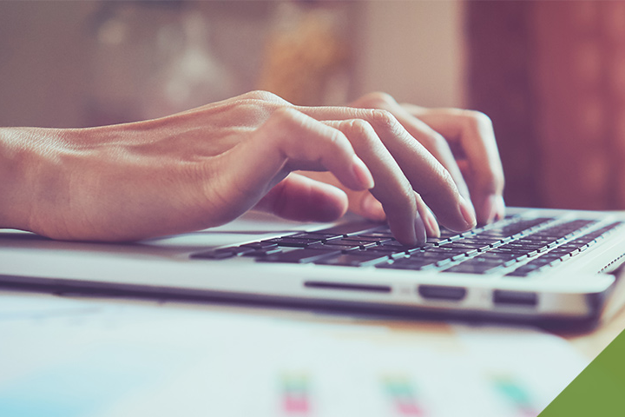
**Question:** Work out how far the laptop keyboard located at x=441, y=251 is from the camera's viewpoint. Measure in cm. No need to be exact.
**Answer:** Close to 39 cm.

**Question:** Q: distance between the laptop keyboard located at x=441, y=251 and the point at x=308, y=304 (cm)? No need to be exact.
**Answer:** Straight line: 8 cm.

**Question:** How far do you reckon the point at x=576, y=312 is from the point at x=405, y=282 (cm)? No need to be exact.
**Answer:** Best guess: 6 cm.

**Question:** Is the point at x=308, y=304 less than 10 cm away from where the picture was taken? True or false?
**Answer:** False

